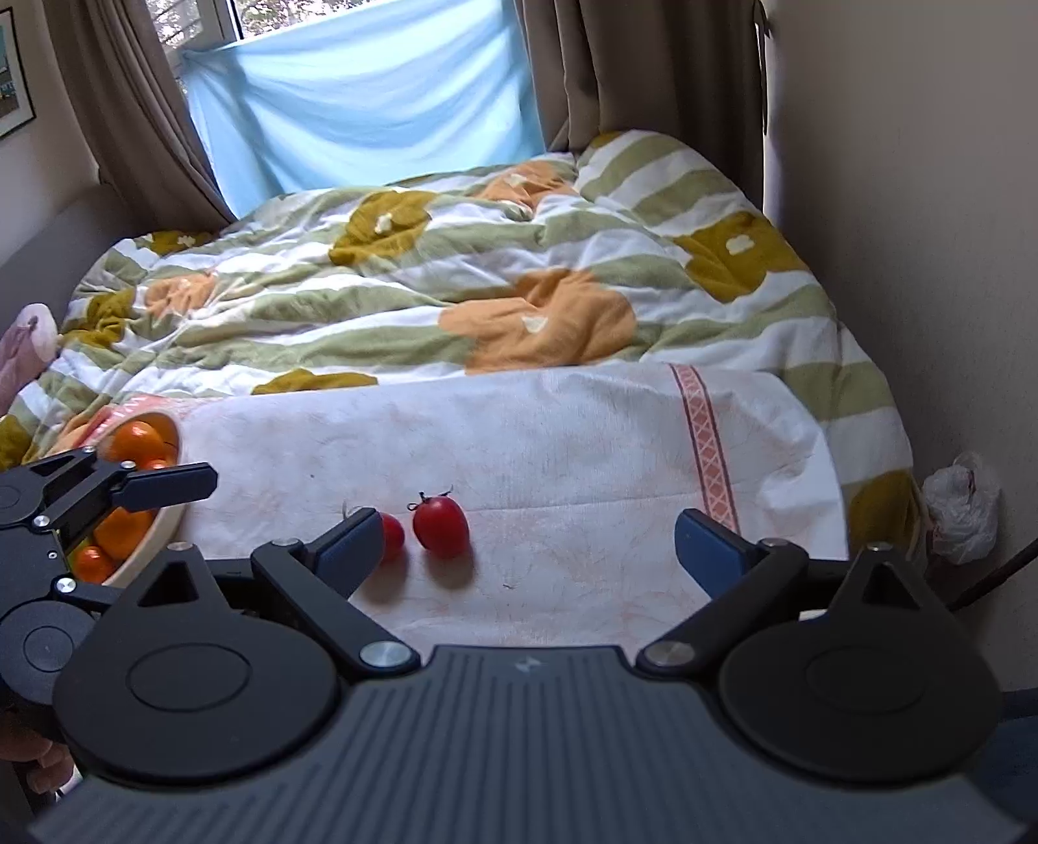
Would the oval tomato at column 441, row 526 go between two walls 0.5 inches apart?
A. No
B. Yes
A. No
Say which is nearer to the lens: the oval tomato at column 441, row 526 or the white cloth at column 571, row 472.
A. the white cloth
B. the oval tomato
B. the oval tomato
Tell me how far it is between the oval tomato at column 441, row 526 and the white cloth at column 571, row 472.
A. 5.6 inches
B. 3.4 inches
B. 3.4 inches
